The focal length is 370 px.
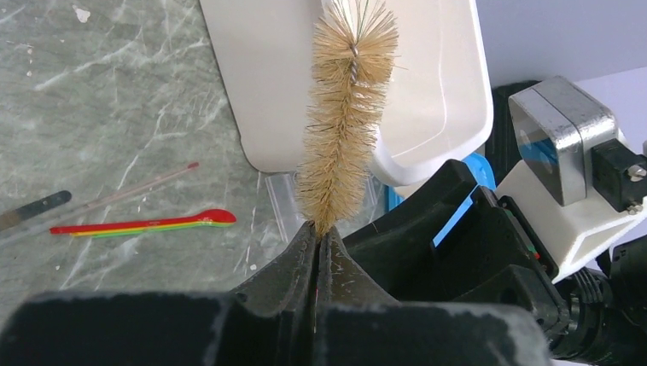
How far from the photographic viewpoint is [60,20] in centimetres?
27.7

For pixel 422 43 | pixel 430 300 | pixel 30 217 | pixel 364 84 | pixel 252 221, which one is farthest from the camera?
pixel 422 43

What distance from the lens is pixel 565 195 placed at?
0.144 m

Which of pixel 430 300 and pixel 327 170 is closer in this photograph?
pixel 327 170

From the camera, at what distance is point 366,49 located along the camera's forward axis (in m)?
0.118

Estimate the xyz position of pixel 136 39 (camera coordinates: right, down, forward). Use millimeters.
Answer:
(-157, -120, 314)

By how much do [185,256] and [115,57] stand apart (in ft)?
0.572

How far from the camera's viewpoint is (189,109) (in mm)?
343

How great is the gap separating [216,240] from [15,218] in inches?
5.83

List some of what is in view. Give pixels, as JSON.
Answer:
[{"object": "wire brush", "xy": [347, 108]}]

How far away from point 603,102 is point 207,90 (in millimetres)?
793

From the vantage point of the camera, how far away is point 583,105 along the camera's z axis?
0.443ft

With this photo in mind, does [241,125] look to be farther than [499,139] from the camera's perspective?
No

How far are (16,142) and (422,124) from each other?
14.55 inches

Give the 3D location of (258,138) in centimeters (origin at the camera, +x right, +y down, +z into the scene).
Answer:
(-6.1, -4.2, 35.1)

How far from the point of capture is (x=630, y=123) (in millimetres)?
697

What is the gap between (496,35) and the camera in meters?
0.671

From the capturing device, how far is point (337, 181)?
0.432ft
